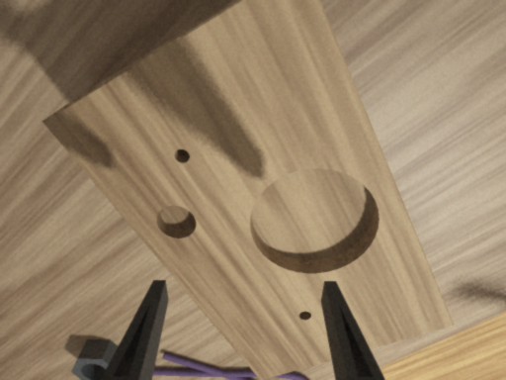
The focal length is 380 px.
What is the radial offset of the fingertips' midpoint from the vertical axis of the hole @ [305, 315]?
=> 5.5 cm
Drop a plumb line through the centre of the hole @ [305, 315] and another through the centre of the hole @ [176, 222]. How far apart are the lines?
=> 6.7 cm
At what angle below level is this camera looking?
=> 59°
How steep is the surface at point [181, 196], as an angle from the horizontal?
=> 0°
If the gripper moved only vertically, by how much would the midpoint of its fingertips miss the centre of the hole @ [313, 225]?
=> 2.2 cm
